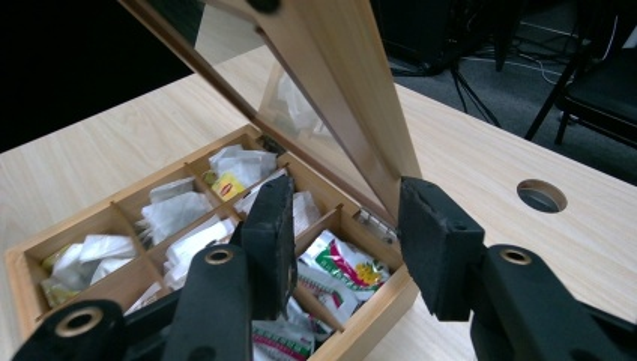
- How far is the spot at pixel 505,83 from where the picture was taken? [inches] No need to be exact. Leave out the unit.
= 65
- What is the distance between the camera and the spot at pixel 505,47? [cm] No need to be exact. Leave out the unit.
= 152
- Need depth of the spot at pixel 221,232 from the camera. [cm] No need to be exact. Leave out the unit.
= 27
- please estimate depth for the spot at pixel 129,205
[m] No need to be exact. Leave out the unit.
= 0.29
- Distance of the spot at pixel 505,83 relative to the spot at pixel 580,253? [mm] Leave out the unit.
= 1628
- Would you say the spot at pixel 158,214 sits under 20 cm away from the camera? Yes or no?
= No
